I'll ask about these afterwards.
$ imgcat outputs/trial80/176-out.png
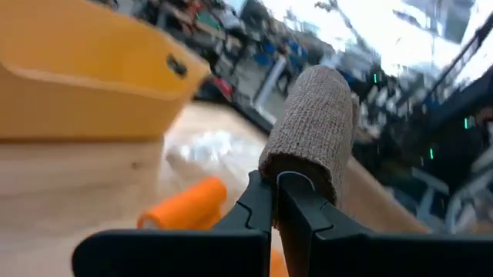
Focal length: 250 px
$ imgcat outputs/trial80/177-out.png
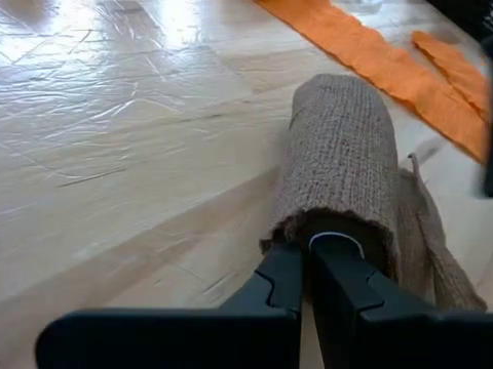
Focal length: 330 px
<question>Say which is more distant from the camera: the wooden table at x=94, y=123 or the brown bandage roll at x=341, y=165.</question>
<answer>wooden table</answer>
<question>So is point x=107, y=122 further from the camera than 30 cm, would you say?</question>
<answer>Nope</answer>
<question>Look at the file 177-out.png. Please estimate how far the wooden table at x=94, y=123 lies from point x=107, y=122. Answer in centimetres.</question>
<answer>0.5</answer>
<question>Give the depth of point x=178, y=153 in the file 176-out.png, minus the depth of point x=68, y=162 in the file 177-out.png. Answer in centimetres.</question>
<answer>23.6</answer>
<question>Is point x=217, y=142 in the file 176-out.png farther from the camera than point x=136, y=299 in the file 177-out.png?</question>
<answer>Yep</answer>
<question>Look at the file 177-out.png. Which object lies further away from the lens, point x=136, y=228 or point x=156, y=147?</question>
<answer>point x=156, y=147</answer>
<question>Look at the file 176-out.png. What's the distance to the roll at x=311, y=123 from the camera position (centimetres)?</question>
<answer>10.5</answer>
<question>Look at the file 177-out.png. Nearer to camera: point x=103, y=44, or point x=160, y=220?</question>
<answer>point x=160, y=220</answer>
